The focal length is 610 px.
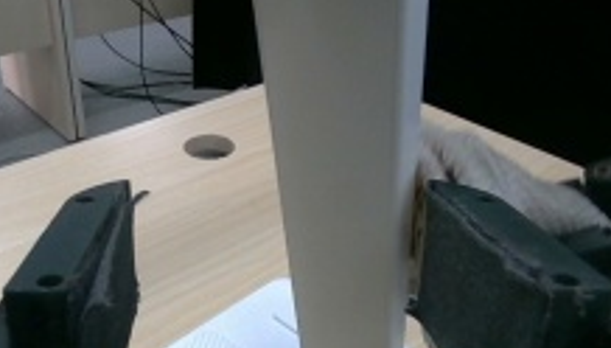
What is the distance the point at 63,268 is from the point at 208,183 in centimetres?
46.1

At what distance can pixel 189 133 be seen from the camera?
60.9cm

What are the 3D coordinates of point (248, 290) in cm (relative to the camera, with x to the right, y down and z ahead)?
(-4.1, 8.1, 41.9)

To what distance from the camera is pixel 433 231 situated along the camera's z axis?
107 mm

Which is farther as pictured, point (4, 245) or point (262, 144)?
point (262, 144)

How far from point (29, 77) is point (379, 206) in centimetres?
203.9

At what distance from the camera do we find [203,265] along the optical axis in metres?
0.44

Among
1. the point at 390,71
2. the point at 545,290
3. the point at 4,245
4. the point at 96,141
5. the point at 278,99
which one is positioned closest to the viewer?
the point at 545,290

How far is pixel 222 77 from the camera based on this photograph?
1798mm

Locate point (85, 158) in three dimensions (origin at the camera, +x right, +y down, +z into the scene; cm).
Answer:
(-20.7, -1.5, 55.1)

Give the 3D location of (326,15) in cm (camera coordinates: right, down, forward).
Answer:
(0.4, -3.1, 12.2)

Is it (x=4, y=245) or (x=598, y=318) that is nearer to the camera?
(x=598, y=318)

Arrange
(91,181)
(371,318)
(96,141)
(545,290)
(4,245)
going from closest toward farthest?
(545,290) → (371,318) → (4,245) → (91,181) → (96,141)

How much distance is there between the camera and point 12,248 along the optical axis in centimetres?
43.2

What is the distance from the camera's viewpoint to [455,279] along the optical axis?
0.316 feet

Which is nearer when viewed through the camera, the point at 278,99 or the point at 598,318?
the point at 598,318

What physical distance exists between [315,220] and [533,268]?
0.295 feet

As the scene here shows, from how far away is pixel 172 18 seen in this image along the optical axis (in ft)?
6.15

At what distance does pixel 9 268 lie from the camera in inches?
16.27

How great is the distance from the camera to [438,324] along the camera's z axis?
0.10 meters

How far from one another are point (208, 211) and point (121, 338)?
0.41 m

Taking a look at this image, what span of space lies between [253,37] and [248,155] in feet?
3.98

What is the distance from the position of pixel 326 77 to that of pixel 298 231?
0.185ft
